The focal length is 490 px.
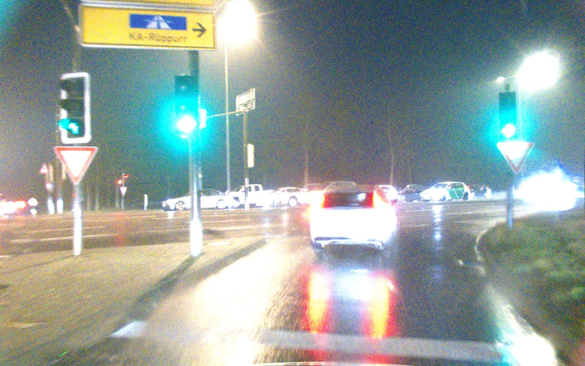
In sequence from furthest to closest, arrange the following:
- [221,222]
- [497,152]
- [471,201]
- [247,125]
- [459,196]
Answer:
[459,196], [471,201], [247,125], [221,222], [497,152]

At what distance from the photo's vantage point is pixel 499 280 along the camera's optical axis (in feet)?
25.4

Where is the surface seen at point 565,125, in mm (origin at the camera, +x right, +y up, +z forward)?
(6372, 1239, 11671)

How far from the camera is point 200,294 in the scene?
23.1ft

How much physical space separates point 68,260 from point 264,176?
49.2 m

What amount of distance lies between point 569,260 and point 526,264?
1212 mm

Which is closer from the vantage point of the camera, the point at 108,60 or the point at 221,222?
the point at 108,60

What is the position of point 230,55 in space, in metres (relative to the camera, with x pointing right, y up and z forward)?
(-1.33, 2.36, 9.82)

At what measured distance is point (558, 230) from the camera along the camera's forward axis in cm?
1257

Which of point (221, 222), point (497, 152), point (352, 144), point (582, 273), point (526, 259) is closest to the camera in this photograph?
point (582, 273)

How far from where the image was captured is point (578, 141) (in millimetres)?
11584

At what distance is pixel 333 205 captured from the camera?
10.1m

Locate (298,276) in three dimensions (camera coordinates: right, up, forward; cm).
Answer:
(2, -154, 823)

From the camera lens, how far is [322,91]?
155 feet

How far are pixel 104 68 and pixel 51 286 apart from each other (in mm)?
4150

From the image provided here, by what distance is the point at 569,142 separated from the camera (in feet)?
38.5

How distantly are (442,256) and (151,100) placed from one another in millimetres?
6671

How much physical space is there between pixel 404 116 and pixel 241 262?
57.7 m

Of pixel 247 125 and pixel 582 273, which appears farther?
pixel 247 125

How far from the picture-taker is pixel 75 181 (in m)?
9.95

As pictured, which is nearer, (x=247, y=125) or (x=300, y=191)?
(x=247, y=125)

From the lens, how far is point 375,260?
9.96m

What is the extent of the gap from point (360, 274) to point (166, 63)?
5.38m
